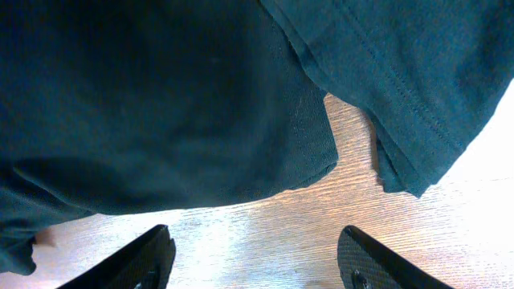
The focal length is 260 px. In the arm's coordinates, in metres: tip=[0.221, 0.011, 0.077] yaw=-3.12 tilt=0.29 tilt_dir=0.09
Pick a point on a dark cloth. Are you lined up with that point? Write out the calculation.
Dark cloth: pixel (163, 109)
Where the gripper would land: (290, 147)
Error right in the image ≈ -0.095 m
Error up in the image ≈ 0.014 m
Image right, in the arm's axes = (cos(yaw), sin(yaw)) = (cos(-3.12), sin(-3.12)) = (-1.000, -0.022)
Image up, in the arm's axes = (-sin(yaw), cos(yaw)) = (0.022, -1.000)
Move = error right × image right + error up × image up = -0.095 × (-1.000, -0.022) + 0.014 × (0.022, -1.000) = (0.095, -0.012) m
Target = tip + move = (0.221, 0.011) + (0.095, -0.012) = (0.316, -0.001) m
Distance to move = √(0.095² + (-0.012)²) = 0.096 m
Lined up (within 0.02 m)? 0.096 ≥ 0.02, so no
